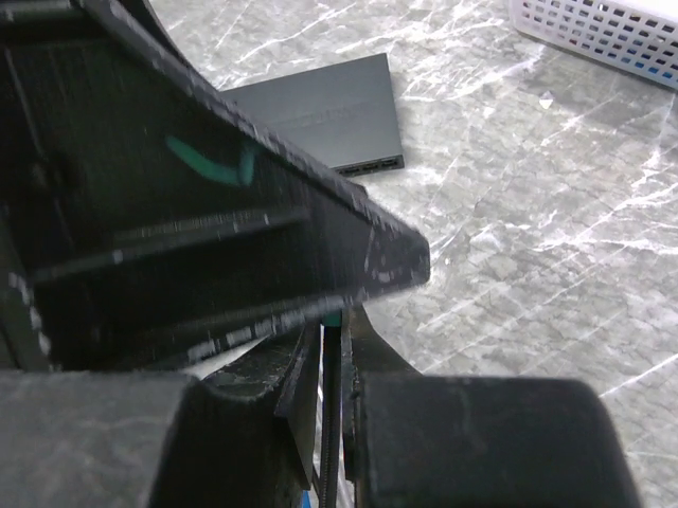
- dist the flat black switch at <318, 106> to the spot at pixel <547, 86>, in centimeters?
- roughly 19.6 centimeters
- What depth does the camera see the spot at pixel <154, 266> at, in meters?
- roughly 0.080 meters
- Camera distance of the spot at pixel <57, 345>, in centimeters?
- roughly 7.1 centimeters
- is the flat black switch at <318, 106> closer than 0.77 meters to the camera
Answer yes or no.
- yes
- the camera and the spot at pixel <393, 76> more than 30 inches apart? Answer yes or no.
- no
